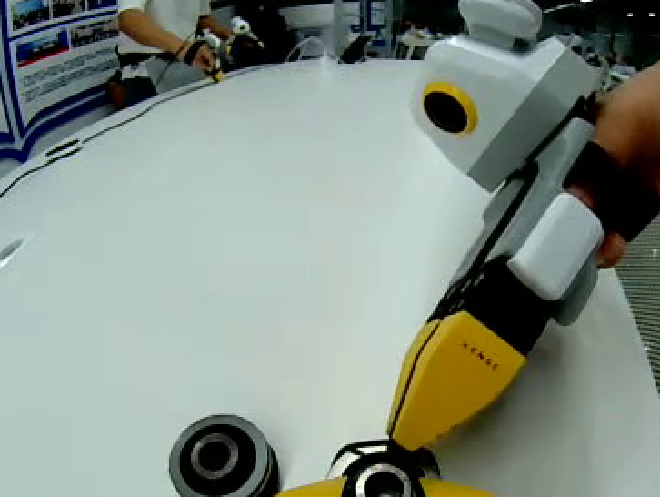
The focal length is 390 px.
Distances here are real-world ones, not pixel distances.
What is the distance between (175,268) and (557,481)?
0.878ft

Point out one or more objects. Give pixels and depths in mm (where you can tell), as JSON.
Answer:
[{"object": "spare wheel", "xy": [224, 463], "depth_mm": 125}, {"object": "black ring", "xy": [346, 459]}]

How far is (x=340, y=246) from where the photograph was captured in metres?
0.271

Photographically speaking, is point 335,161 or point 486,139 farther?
point 335,161

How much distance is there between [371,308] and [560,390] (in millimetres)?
112

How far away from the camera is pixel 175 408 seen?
0.166m

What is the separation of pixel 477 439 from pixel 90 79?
263.9cm

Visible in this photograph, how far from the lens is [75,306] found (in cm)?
24.2

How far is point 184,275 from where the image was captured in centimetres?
25.9

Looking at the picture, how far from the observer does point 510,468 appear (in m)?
0.125

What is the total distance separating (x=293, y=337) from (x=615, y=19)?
6.803m

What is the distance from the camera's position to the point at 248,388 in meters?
0.175

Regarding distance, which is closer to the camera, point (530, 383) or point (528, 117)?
point (528, 117)

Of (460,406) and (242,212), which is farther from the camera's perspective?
(242,212)

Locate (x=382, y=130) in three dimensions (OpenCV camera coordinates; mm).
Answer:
(69, -165, 516)

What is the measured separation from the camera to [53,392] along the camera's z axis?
0.176 meters

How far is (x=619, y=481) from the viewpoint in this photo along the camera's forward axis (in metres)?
0.107

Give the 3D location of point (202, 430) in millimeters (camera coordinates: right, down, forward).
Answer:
(-53, 70, 136)
